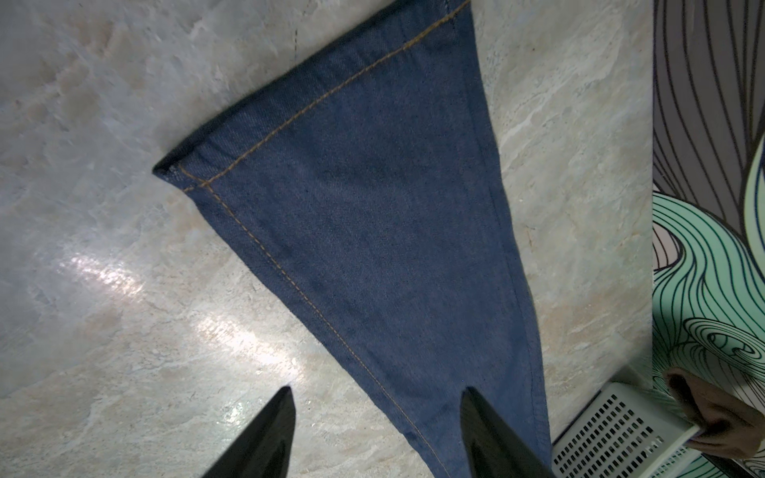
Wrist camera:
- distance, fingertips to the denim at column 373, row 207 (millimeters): 97
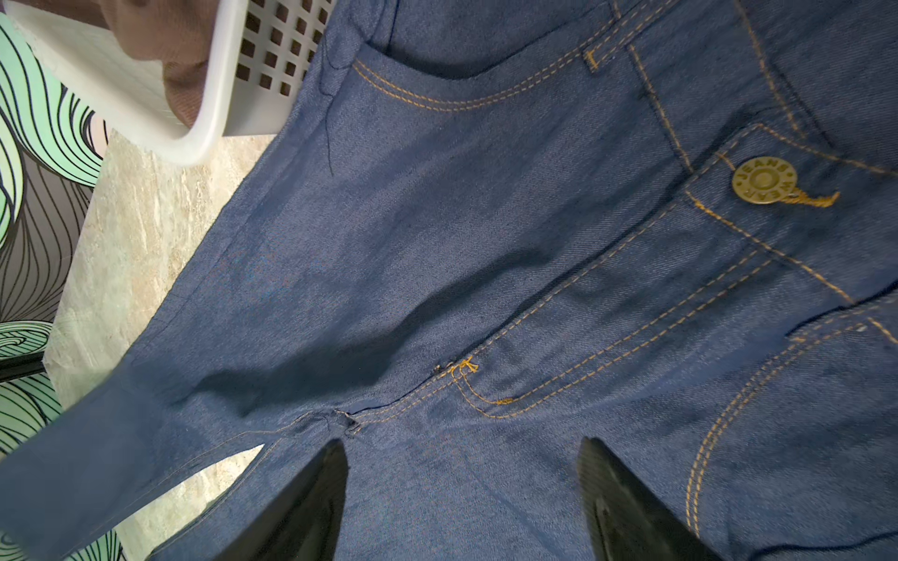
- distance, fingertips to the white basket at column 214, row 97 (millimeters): 178
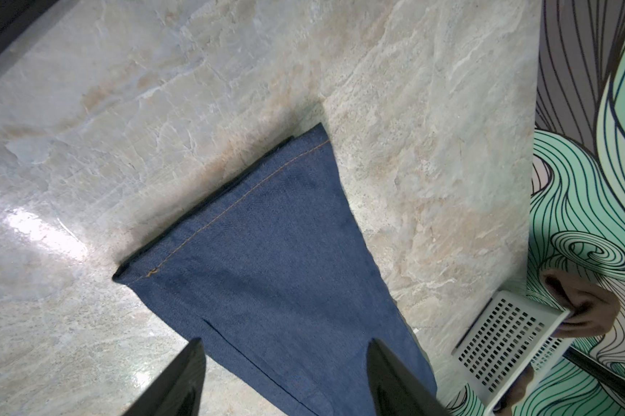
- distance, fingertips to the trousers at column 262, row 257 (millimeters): 126
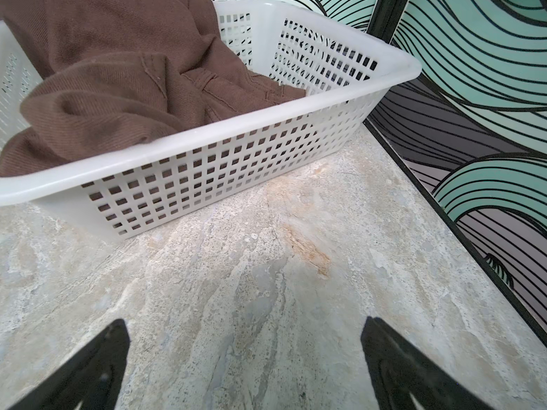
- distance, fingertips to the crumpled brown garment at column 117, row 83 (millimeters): 160
